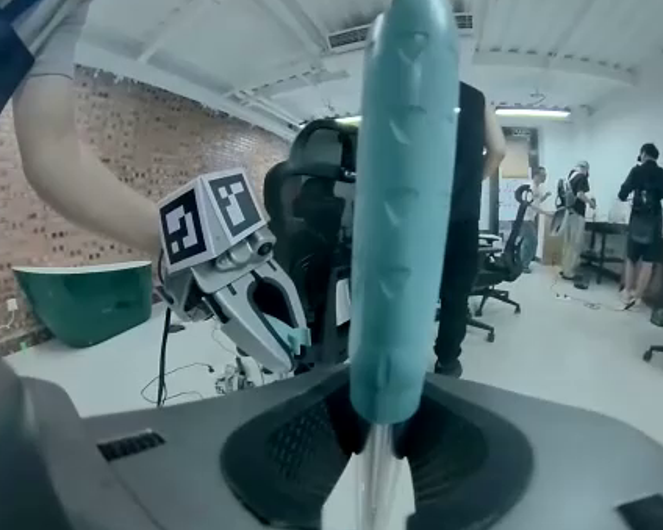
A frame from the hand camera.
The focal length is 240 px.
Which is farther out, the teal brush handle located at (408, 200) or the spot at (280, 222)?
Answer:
the spot at (280, 222)
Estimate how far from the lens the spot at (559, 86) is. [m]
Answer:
1.837 metres
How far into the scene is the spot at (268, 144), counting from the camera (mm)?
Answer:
3973 millimetres
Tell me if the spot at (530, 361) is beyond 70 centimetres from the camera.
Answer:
yes
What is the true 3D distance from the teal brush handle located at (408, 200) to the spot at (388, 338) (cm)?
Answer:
4.1 centimetres
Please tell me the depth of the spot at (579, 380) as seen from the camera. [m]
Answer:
0.766 metres
